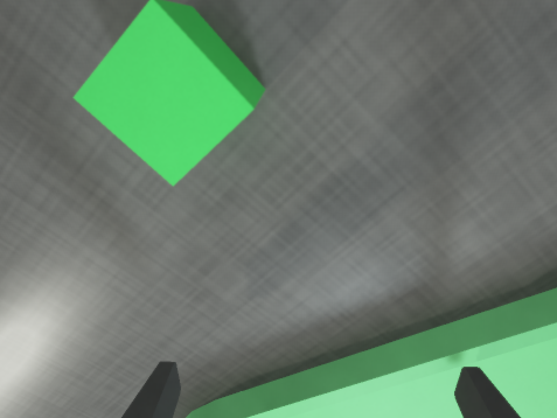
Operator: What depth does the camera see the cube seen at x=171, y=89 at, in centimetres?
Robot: About 8 centimetres.
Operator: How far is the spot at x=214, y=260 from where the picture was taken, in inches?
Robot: About 5 inches.
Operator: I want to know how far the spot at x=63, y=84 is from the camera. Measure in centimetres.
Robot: About 11 centimetres.
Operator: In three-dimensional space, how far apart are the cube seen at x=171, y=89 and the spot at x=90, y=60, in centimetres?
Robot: About 4 centimetres.
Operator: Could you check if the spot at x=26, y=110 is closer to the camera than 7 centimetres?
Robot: No.
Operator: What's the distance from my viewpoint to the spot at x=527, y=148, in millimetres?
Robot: About 105 millimetres.
